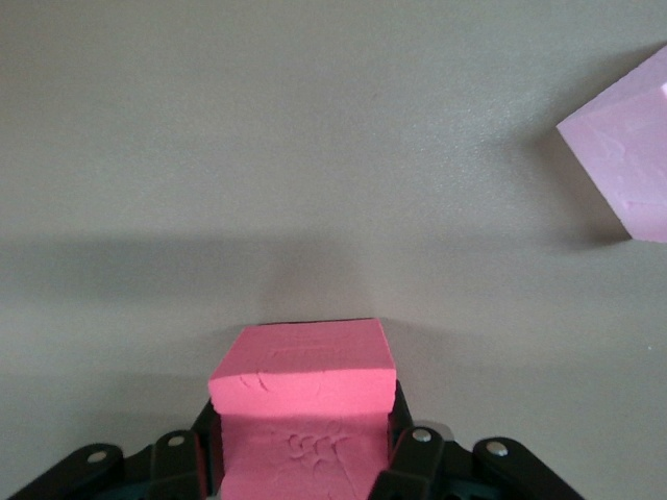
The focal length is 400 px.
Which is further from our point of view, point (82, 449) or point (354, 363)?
point (354, 363)

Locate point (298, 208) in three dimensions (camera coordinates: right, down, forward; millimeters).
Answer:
(-17, -19, 183)

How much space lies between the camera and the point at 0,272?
194 millimetres

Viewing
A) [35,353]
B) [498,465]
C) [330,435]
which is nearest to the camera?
[498,465]

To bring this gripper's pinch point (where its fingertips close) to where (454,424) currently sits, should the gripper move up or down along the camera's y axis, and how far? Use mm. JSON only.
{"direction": "down", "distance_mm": 23}

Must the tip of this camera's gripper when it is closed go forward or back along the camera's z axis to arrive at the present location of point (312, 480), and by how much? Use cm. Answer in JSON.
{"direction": "back", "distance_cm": 3.5}

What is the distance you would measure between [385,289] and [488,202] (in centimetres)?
6.0

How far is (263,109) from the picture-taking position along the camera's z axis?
0.582 ft

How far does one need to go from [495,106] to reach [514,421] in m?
0.146

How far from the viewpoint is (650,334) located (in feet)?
0.601

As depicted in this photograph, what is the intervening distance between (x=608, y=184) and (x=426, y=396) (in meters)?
0.123

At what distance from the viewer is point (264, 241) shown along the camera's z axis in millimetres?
186

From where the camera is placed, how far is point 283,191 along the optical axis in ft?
0.597

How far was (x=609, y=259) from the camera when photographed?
18.0 centimetres

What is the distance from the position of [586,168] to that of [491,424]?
4.94 inches

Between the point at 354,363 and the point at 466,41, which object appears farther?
the point at 466,41

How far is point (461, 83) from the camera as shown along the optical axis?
0.570ft

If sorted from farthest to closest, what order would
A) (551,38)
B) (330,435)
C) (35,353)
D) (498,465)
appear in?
(35,353)
(551,38)
(330,435)
(498,465)

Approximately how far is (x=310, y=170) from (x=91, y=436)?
0.174m

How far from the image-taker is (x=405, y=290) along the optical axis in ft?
0.610

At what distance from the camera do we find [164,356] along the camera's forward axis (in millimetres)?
195

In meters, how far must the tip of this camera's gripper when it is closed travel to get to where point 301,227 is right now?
0.074

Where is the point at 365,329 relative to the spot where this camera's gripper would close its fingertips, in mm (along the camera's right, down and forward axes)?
(23, -27, 6)

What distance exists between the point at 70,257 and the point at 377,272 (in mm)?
147

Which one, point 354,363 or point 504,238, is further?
point 504,238

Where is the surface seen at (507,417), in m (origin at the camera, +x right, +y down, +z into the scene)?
(0.082, 0.079, 0.191)

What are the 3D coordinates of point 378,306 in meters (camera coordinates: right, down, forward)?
(0.020, 0.026, 0.187)
